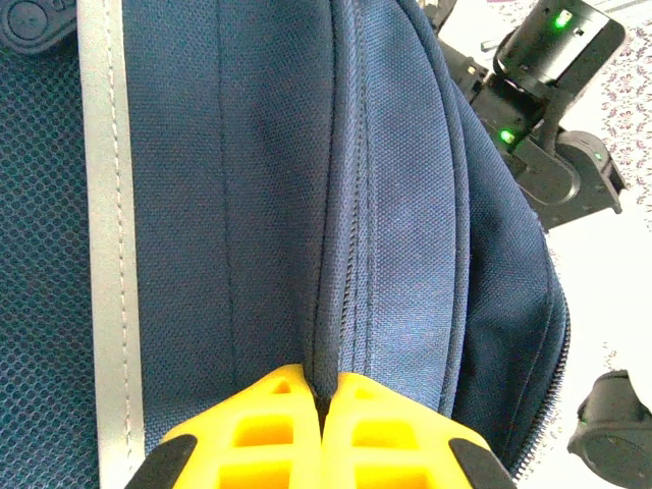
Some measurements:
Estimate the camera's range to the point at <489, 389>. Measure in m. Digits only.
0.126
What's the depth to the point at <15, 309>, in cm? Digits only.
9.5
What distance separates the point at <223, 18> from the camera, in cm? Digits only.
10.0
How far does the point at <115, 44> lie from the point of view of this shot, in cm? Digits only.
9.3
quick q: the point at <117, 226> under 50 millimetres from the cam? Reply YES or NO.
NO
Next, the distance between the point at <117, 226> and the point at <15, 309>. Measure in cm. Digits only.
3.2
